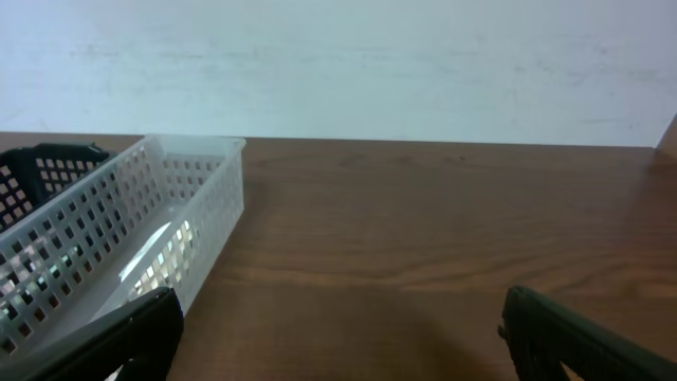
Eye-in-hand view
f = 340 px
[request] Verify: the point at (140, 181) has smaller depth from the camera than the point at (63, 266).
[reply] no
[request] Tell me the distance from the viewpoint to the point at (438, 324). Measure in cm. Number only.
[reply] 29.0
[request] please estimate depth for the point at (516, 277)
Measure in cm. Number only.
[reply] 33.7
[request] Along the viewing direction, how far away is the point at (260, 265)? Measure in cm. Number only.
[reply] 34.8
